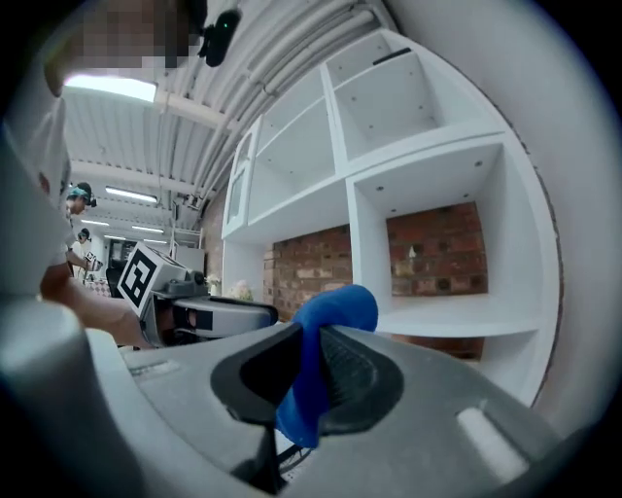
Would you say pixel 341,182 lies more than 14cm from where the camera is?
yes
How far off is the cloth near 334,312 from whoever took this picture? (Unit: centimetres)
10.8cm
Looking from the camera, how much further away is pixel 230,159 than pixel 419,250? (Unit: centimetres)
117.5cm
